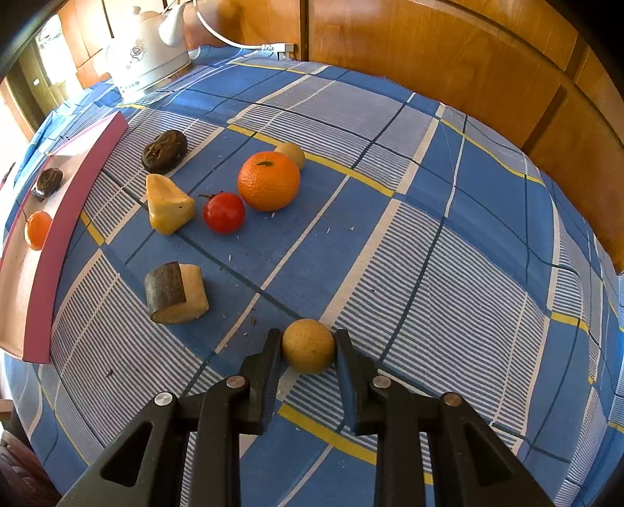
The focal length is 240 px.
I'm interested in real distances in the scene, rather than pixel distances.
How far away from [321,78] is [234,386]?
0.336 m

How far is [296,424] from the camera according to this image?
0.343ft

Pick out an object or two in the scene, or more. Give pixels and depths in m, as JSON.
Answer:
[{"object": "red tomato-like fruit", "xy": [223, 213], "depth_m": 0.133}, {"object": "yellow wedge", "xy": [169, 205], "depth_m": 0.121}, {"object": "small round tan fruit", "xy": [308, 345], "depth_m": 0.104}, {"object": "bark-skinned chunk", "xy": [176, 293], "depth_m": 0.101}]

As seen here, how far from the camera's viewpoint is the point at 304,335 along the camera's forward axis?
107 millimetres

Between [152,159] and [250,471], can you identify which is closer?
[250,471]

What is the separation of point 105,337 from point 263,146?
191 mm

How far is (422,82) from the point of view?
23.5 cm

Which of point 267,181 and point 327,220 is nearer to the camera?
point 267,181

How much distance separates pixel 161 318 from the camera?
104 mm

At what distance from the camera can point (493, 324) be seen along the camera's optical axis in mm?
125

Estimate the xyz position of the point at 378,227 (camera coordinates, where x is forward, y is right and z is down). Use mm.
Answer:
(150, 47, -29)

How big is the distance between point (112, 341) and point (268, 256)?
12.2cm

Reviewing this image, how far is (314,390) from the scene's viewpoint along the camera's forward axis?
0.112m

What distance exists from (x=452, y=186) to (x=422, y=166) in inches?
1.22

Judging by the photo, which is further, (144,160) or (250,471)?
(144,160)

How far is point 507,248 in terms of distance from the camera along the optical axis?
5.75 inches

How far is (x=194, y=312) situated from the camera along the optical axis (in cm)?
11.3

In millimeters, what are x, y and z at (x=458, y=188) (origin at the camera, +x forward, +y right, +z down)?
(167, 130, -72)
